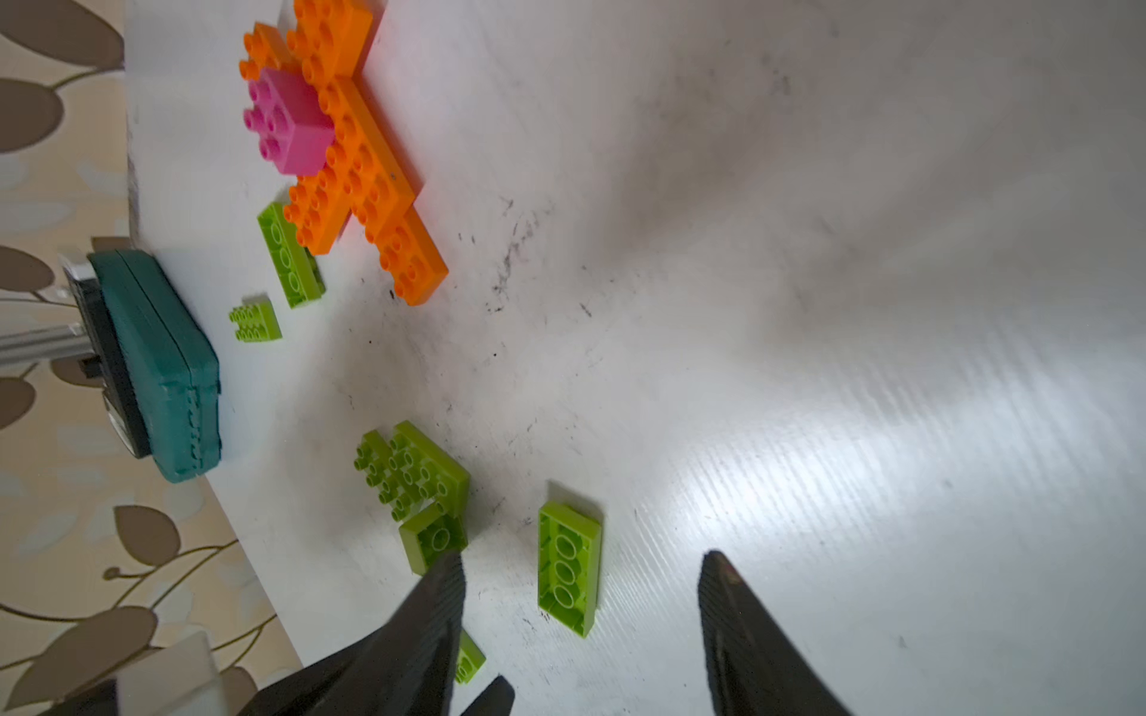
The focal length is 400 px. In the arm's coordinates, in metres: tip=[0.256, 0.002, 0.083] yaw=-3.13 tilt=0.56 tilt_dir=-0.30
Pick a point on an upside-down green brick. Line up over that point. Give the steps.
Upside-down green brick: pixel (568, 568)
Going straight down, the gripper lands at: (687, 431)
Error right in the picture ≈ -0.054 m
Error up in the picture ≈ -0.086 m
Picture right, in the arm's axes = (cos(yaw), sin(yaw)) = (cos(-3.13), sin(-3.13)) = (-1.000, -0.012)
Picture up, in the arm's axes = (-sin(yaw), cos(yaw)) = (0.012, -1.000)
Move = error right · picture right + error up · picture up = -0.054 · (-1.000, -0.012) + (-0.086) · (0.012, -1.000) = (0.053, 0.087) m
New position = tip + move = (0.256, 0.002) + (0.053, 0.087) = (0.309, 0.089) m
Distance to move = √(0.053² + 0.087²) = 0.102 m
Lined up before moving (within 0.02 m)? 0.102 ≥ 0.02, so no
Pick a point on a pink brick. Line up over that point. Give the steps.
Pink brick: pixel (290, 117)
Going straight down, the gripper lands at: (687, 431)
Error right in the picture ≈ -0.183 m
Error up in the picture ≈ 0.117 m
Picture right, in the arm's axes = (cos(yaw), sin(yaw)) = (cos(-3.13), sin(-3.13)) = (-1.000, -0.012)
Picture up, in the arm's axes = (-sin(yaw), cos(yaw)) = (0.012, -1.000)
Move = error right · picture right + error up · picture up = -0.183 · (-1.000, -0.012) + 0.117 · (0.012, -1.000) = (0.184, -0.115) m
New position = tip + move = (0.256, 0.002) + (0.184, -0.115) = (0.440, -0.113) m
Distance to move = √(0.184² + (-0.115)²) = 0.217 m
Lined up before moving (within 0.02 m)? 0.217 ≥ 0.02, so no
